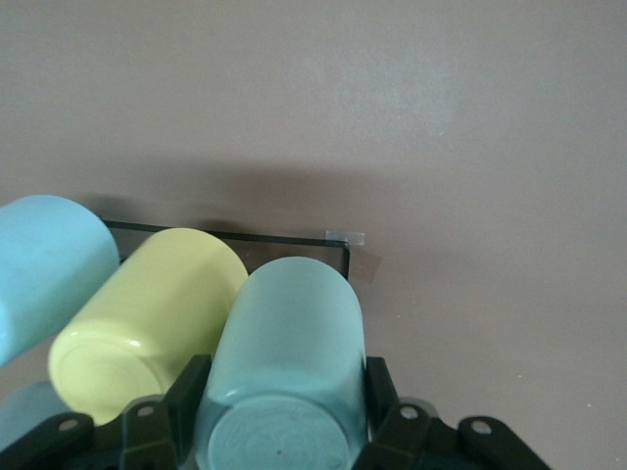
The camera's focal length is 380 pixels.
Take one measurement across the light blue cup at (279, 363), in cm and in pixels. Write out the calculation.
Real size ≈ 5.5 cm
Endpoints: (214, 363), (363, 363)
Size in the image = 363 - 214 = 149 px
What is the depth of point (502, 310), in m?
0.312
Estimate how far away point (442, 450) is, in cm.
10.3
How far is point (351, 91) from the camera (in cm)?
27.2
